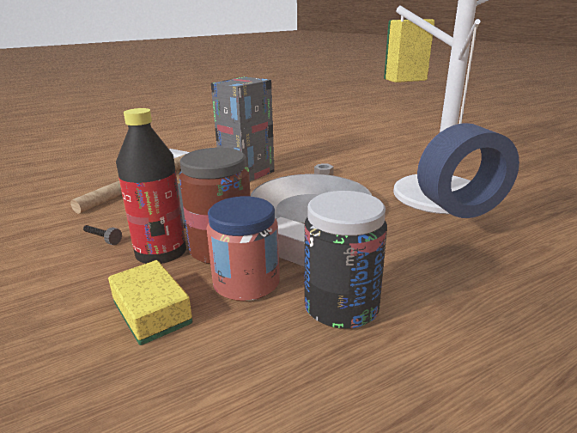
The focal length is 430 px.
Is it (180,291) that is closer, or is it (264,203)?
(180,291)

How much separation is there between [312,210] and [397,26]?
0.431 meters

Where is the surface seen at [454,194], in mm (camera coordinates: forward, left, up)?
(586, -223, 29)

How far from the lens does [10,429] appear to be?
335 millimetres

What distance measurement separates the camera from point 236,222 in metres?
0.438

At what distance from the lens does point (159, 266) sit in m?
0.480

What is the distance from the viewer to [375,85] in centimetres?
169.8

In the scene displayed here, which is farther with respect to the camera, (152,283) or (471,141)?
(471,141)

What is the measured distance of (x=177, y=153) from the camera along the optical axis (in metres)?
0.891

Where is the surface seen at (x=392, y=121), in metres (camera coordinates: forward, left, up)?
(1.184, -0.284, 0.259)

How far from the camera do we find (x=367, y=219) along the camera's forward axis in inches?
15.16

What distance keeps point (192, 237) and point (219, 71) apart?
1.811 metres

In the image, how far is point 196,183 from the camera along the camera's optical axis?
0.495 metres

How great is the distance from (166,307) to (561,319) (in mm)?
399

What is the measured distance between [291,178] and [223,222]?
1.088 ft

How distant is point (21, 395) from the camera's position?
365 millimetres

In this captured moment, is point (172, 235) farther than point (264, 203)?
Yes
